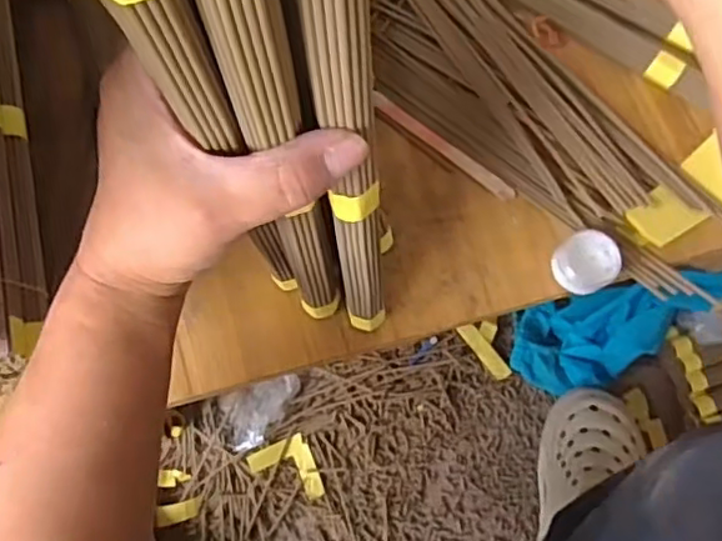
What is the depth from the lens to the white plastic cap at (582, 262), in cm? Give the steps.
Edge pixels: (550, 262), (623, 262)
Actual span across the line of sight ≈ 4.6 cm
Span in pixels = 623 − 550 = 73 px
Focal length ≈ 710 px
Depth = focal length × actual span / span in pixels = 710 × 4.6 / 73 = 44.7 cm
